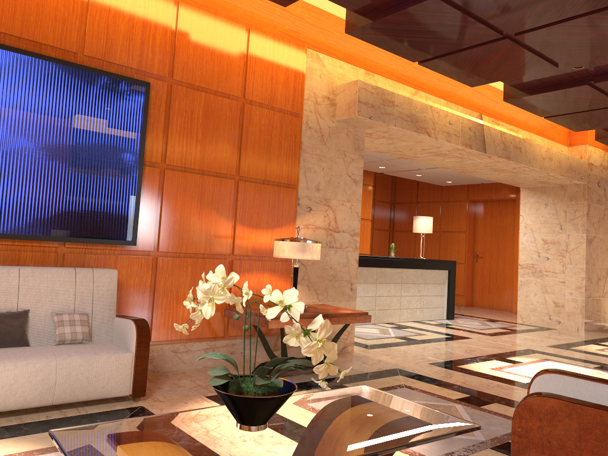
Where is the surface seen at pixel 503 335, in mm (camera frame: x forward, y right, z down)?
(8548, 3237, 2083)

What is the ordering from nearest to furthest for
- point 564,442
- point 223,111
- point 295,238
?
point 564,442 → point 295,238 → point 223,111

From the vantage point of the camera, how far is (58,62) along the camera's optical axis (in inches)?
165

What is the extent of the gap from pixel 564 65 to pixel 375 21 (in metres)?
2.23

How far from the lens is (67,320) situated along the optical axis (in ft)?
12.6

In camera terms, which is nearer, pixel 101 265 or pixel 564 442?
pixel 564 442

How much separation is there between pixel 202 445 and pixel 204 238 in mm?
3327

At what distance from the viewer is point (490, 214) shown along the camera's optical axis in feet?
43.3

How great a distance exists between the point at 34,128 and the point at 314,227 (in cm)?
306

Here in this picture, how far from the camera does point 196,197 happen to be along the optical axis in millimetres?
5008

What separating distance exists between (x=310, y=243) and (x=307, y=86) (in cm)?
205

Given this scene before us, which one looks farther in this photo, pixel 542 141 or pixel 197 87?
pixel 542 141

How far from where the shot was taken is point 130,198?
4.55m

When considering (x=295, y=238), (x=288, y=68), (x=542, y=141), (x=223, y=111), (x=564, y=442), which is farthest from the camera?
(x=542, y=141)

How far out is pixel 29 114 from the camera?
4055 millimetres

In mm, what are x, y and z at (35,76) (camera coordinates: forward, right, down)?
(4089, -2083, -1011)

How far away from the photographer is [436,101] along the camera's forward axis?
24.7 feet

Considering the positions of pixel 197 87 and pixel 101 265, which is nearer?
pixel 101 265

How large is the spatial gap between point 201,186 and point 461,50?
9.67 feet

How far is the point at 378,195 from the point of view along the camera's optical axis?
14832mm

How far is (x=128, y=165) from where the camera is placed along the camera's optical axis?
4542 mm

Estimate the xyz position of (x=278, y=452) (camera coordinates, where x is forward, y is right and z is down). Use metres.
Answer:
(1.80, -0.09, 0.84)

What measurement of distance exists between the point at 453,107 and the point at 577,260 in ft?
14.3
